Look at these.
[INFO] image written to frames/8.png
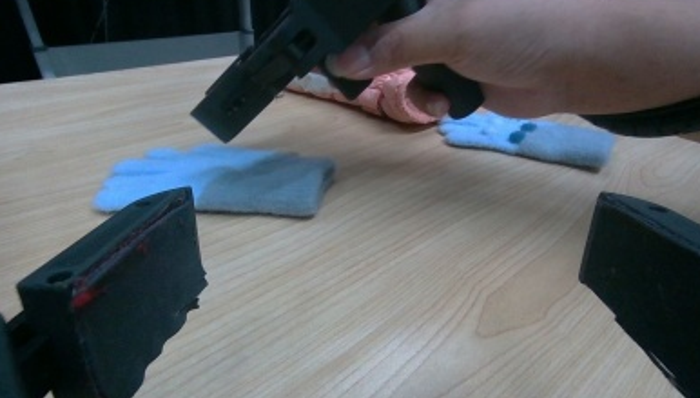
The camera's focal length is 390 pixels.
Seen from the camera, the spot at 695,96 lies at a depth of 6.7 in.
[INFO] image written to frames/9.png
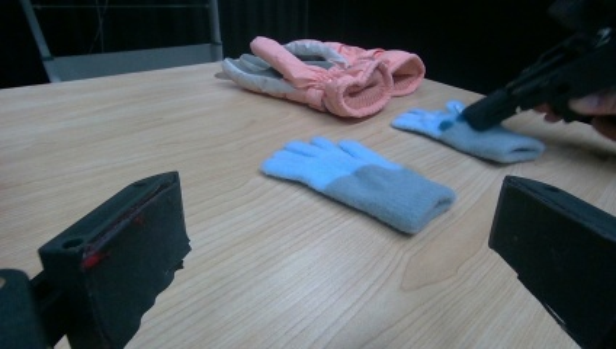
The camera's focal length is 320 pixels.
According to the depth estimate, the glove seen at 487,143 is 10.9 in from the camera.
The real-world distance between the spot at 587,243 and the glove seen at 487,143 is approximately 9.6 in.
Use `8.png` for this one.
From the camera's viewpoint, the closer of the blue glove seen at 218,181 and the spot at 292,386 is the spot at 292,386.
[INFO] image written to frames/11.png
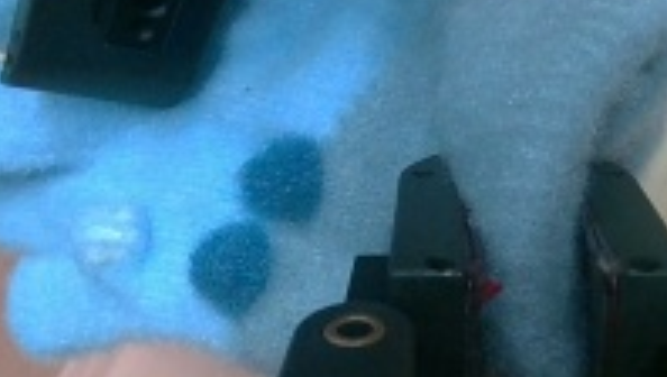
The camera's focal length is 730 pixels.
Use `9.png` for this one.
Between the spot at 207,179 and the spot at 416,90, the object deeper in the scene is the spot at 416,90.
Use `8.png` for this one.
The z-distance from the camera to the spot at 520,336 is 6.3 in.
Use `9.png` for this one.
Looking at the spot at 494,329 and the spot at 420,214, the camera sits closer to the spot at 494,329.
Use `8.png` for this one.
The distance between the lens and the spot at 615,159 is 12.0 in.
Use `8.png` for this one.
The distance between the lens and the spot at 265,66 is 7.2 in.
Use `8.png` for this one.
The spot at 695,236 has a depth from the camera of 2.6 in.
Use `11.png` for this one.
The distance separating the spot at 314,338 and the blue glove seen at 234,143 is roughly 2.7 in.
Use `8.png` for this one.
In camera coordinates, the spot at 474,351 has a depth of 6.0 in.
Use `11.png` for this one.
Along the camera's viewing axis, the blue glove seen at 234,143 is 5.2 in out.
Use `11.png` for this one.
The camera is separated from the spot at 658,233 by 3.0 in.
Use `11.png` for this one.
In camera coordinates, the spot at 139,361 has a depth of 11.9 in.
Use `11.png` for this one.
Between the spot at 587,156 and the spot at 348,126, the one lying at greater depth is the spot at 348,126.
